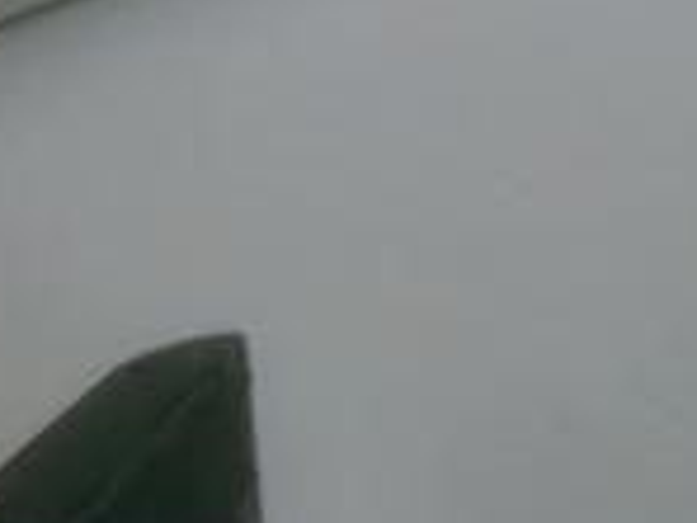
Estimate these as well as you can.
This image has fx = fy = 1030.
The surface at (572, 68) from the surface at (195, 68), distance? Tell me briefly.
It's about 11.9 centimeters.
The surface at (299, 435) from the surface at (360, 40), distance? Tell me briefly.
It's about 15.6 centimeters.
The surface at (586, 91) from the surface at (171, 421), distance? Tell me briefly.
It's about 24.6 centimeters.
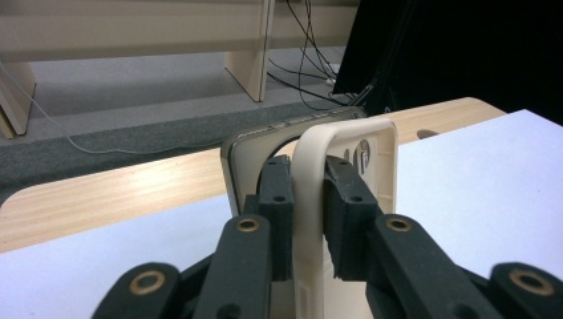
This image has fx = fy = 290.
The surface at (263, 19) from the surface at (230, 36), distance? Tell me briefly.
It's about 19.1 centimeters.
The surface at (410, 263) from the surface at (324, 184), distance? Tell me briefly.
It's about 4.1 centimeters.
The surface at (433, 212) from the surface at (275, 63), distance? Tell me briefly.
It's about 212.3 centimeters.
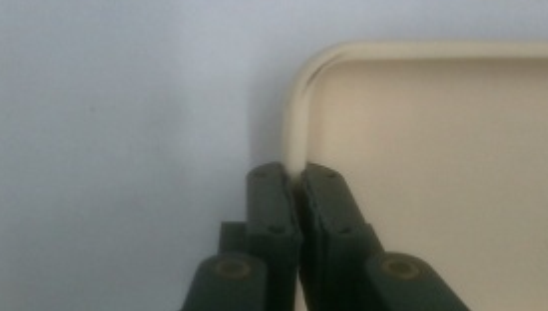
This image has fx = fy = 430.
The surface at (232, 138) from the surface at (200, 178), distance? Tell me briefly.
It's about 1.4 centimeters.
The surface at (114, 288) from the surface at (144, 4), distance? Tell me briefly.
It's about 7.9 centimeters.
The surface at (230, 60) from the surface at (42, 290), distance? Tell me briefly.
It's about 8.2 centimeters.
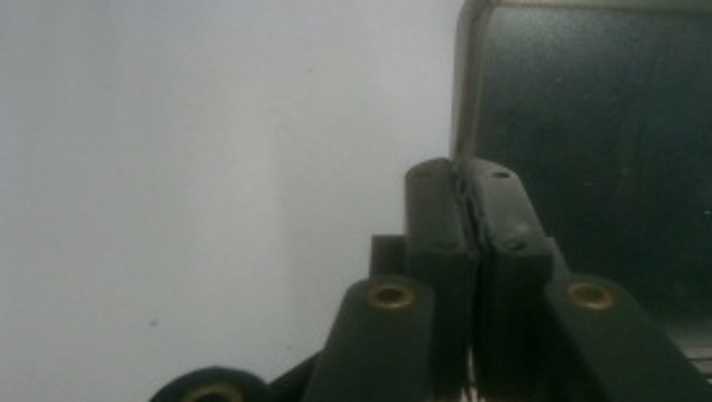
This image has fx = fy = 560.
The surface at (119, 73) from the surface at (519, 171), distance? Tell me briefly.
It's about 16.7 centimeters.
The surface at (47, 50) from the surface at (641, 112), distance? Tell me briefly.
It's about 22.1 centimeters.
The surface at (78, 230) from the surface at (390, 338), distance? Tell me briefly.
It's about 16.3 centimeters.
